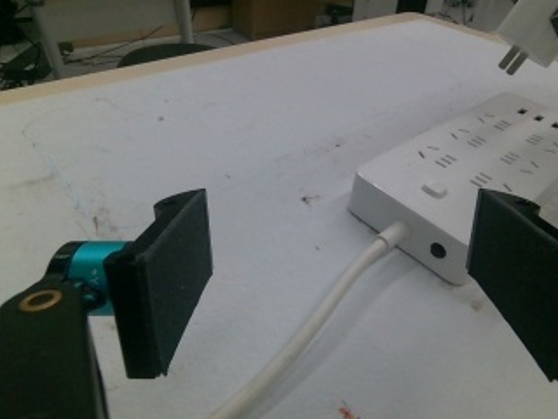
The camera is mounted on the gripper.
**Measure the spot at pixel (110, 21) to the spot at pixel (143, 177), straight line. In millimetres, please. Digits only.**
1655

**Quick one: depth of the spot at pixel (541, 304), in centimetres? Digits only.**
7.5

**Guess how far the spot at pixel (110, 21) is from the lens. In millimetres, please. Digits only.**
1611

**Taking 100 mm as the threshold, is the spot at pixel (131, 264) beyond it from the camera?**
No

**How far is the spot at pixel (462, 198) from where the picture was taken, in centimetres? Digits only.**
21.1

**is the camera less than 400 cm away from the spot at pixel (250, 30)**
Yes

